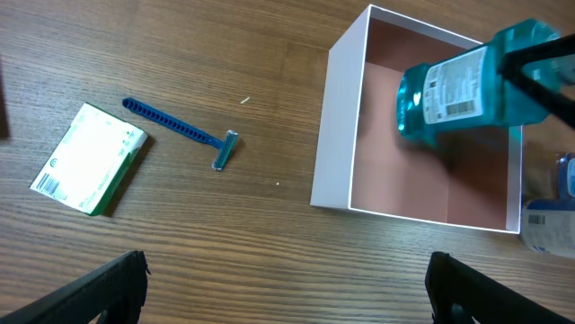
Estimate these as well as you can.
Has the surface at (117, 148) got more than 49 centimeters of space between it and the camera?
no

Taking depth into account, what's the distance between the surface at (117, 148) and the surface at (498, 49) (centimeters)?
roughly 32.1 centimeters

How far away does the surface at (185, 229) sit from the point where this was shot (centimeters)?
roughly 29.1 centimeters

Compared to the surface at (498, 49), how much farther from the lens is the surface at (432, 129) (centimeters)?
roughly 6.6 centimeters

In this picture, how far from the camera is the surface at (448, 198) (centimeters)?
roughly 37.4 centimeters

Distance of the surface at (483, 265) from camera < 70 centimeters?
yes

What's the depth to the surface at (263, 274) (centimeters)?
roughly 30.5 centimeters

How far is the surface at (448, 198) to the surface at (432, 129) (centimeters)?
roughly 14.0 centimeters

